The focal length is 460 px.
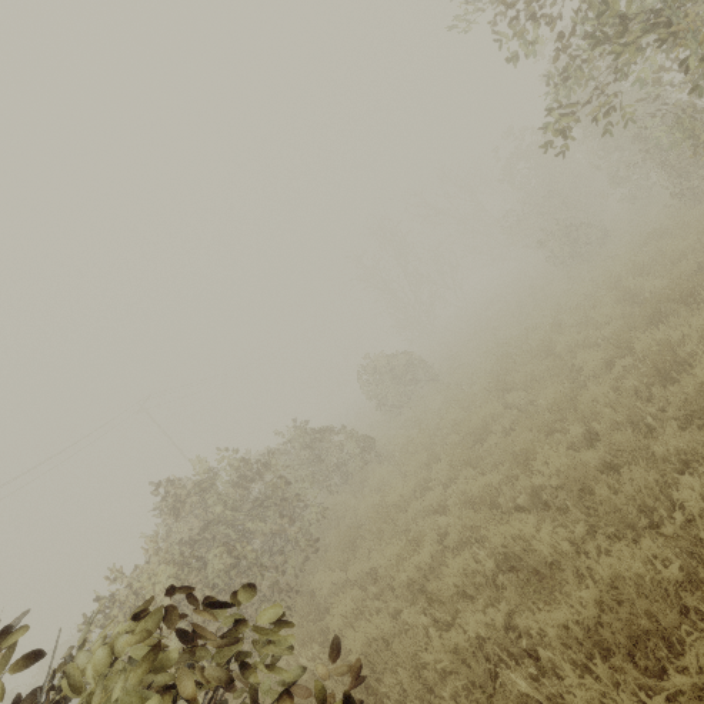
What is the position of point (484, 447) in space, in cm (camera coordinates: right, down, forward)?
(240, 176, 826)

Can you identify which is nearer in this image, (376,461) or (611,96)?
(611,96)

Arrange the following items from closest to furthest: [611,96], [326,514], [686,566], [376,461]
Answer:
1. [686,566]
2. [611,96]
3. [326,514]
4. [376,461]

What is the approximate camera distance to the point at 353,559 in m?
8.02

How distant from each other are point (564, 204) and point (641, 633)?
22.2 metres

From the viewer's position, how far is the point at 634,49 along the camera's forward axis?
501 centimetres

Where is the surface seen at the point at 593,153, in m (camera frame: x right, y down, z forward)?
(9.43, -7.70, 18.39)

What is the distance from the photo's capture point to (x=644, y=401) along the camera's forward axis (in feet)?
19.0

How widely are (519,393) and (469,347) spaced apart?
1042cm

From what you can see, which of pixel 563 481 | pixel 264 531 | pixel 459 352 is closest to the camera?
pixel 563 481

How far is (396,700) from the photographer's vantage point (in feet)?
14.3

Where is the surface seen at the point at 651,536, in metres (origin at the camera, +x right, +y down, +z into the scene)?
(2.43, 1.50, 3.70)

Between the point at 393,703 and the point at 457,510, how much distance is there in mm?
2954

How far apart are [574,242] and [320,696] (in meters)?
18.8

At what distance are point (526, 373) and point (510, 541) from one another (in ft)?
20.9

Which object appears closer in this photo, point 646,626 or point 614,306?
point 646,626

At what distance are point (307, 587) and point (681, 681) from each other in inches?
290

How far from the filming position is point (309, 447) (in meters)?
13.4

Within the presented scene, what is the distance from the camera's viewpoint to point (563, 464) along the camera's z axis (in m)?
5.38

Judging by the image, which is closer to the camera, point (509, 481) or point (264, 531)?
point (509, 481)

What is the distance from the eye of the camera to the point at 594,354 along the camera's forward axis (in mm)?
7816

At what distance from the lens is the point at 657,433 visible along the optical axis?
5275 mm

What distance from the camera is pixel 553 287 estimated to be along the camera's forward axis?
1748 cm
